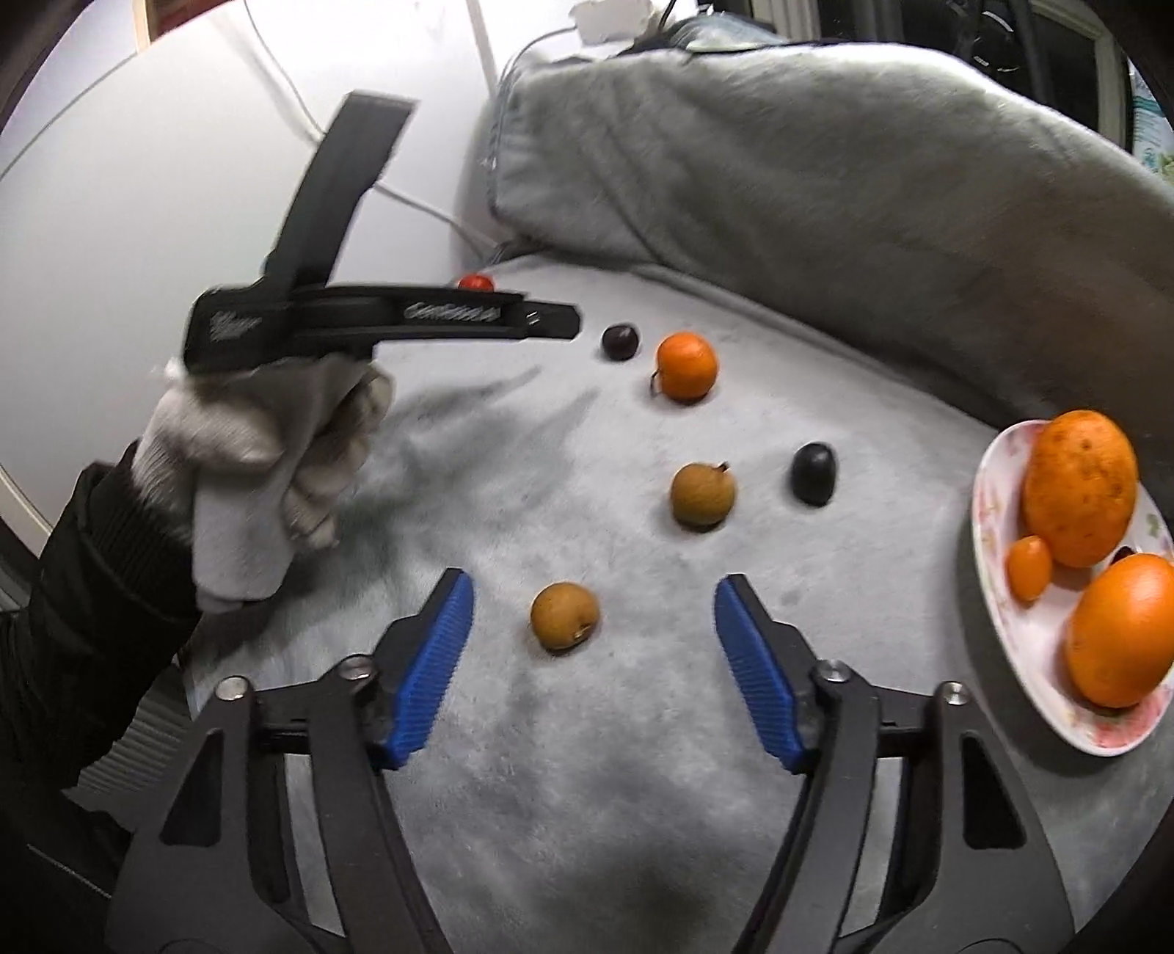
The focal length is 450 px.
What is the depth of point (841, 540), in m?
0.17
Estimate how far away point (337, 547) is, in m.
0.22
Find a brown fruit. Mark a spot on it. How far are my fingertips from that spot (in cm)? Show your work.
Where the fingertips would meet: pixel (593, 588), depth: about 12.9 cm
Brown fruit: pixel (564, 614), depth: about 15.5 cm
Forward = object depth - fingertip depth = 15.5 - 12.9 = 2.6 cm
Right of the fingertips: about -1.0 cm
Down from the fingertips: about 1.7 cm
Straight-line distance = sqrt(forward^2 + right^2 + down^2) = sqrt(2.6^2 + (-1.0)^2 + 1.7^2) = 3.3 cm
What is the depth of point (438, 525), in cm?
21.7
